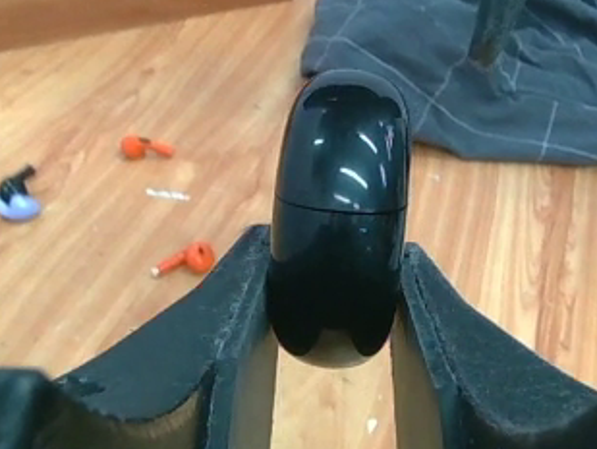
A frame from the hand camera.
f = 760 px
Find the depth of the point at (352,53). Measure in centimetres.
50.1
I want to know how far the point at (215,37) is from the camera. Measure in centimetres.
59.4
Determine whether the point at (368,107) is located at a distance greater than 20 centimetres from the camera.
No.
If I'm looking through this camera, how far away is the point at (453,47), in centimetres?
50.3
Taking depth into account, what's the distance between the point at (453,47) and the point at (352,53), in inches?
2.7
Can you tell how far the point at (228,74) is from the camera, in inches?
22.0
